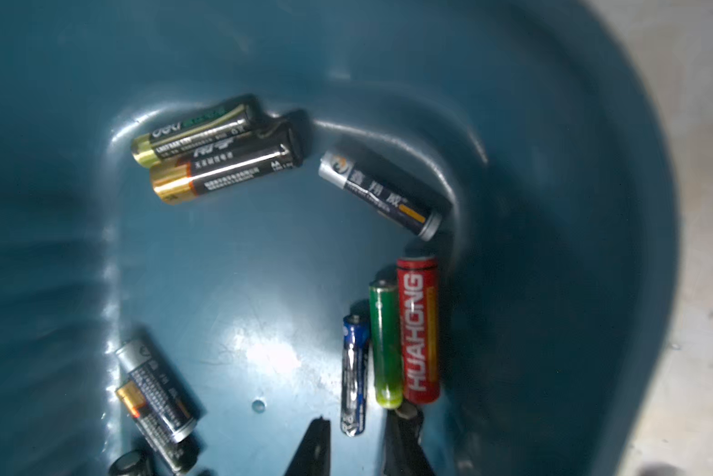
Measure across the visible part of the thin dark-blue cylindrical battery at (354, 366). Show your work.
Actual size ≈ 4.5 cm
Edges: (353, 435), (356, 314)
Apparent size = √((356 - 353)² + (435 - 314)²) = 121 px
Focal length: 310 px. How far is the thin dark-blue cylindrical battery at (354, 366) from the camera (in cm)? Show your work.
Depth = focal length · actual size / apparent size = 310 · 4.5 / 121 = 11.5 cm
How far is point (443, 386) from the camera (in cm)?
11.3
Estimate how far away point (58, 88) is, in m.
0.08
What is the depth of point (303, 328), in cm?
11.8
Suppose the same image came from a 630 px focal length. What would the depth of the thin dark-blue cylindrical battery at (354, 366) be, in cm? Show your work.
Depth = focal length · actual size / apparent size = 630 · 4.5 / 121 = 23.4 cm
